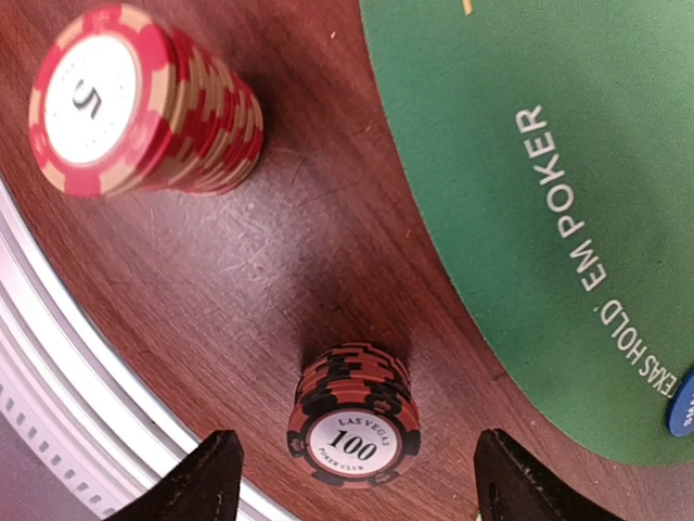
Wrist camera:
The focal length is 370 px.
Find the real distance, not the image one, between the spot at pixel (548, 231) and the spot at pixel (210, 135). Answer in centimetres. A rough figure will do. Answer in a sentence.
The Euclidean distance from the spot at pixel (548, 231) to the spot at pixel (210, 135) measures 11 cm.

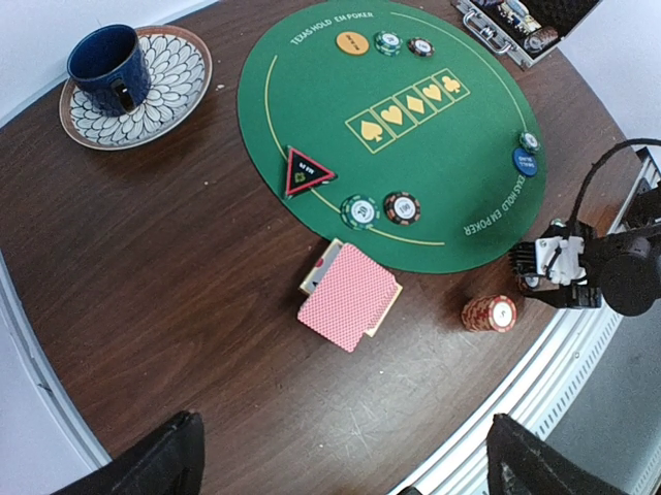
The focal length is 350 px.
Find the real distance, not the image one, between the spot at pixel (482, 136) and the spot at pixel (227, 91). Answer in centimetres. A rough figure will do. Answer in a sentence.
The Euclidean distance from the spot at pixel (482, 136) to the spot at pixel (227, 91) measures 37 cm.

